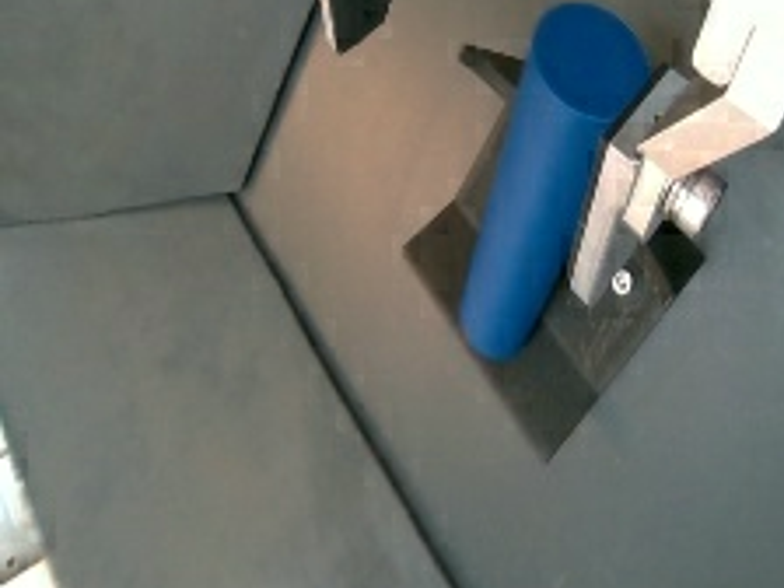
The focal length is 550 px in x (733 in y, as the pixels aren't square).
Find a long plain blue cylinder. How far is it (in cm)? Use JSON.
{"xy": [582, 71], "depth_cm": 17.5}
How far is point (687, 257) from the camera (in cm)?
24.7
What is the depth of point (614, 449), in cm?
29.7
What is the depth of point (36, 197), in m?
0.444
